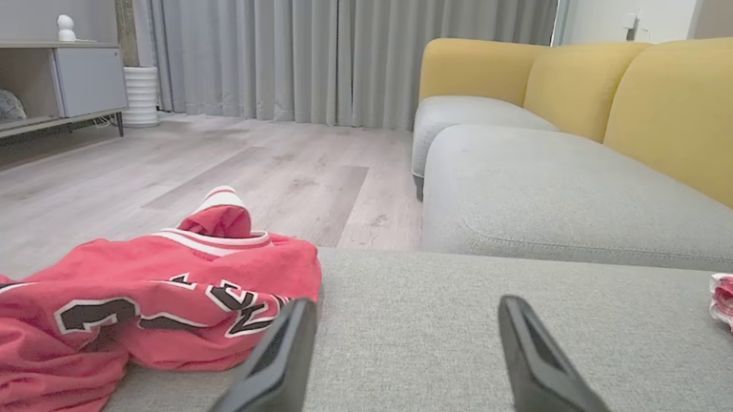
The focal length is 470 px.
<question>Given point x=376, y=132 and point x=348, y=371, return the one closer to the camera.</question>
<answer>point x=348, y=371</answer>
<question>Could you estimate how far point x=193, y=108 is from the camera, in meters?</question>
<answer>3.88 m</answer>
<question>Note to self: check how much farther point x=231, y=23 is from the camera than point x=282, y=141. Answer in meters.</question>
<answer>0.68 m</answer>
